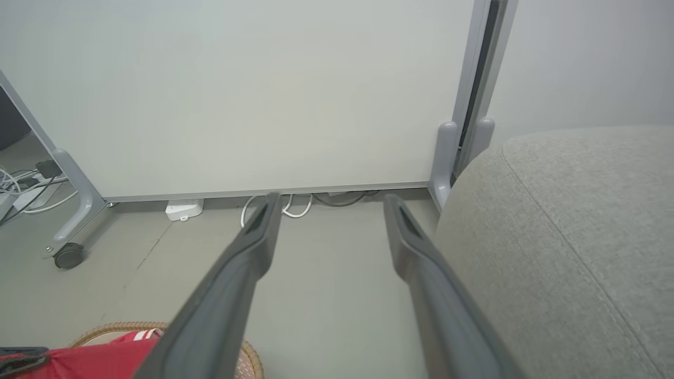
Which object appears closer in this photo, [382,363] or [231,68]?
[382,363]

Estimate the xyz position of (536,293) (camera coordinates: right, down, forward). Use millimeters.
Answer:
(152, 80, 188)

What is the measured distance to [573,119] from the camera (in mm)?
548

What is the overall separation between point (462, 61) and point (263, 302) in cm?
61.3

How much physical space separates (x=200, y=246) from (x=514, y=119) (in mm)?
802

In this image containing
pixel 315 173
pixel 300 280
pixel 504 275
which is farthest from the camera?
pixel 315 173

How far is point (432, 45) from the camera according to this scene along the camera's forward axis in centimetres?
46.5

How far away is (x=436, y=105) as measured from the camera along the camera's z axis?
537 millimetres

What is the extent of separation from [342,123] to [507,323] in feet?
1.496

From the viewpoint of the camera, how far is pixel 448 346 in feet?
0.182

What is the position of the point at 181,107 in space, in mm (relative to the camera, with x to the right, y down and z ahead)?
(-328, -173, 547)

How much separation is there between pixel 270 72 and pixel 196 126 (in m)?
0.219

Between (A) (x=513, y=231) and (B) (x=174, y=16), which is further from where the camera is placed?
(B) (x=174, y=16)

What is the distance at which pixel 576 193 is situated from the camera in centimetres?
20.9

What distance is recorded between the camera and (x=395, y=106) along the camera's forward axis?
1.764 feet

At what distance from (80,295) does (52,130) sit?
0.398 m

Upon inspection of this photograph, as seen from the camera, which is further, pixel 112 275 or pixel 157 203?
pixel 157 203

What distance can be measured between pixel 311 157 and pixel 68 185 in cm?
101.5

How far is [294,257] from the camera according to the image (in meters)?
0.604

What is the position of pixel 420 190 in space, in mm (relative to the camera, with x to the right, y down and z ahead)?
(253, 6, 758)

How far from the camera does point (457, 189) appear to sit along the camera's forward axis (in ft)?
1.156

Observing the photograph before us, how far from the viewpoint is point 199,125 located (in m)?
0.573

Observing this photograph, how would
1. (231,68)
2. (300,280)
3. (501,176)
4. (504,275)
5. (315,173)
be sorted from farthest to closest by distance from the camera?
(315,173) > (300,280) > (231,68) > (501,176) > (504,275)
